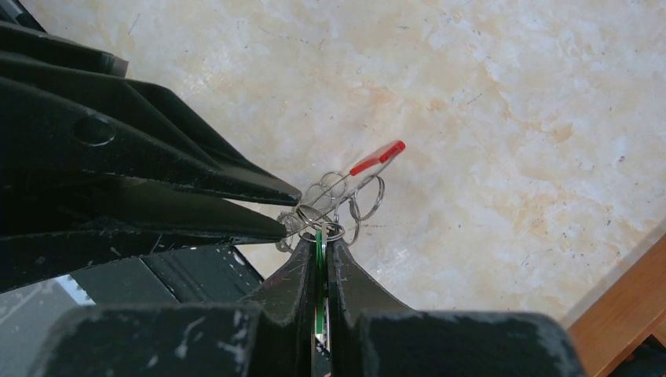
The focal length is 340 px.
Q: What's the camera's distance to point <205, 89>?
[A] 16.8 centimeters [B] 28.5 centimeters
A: B
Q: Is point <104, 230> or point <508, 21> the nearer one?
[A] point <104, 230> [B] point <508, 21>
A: A
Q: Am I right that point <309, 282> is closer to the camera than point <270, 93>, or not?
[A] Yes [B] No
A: A
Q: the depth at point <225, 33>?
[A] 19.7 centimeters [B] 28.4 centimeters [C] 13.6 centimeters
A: B
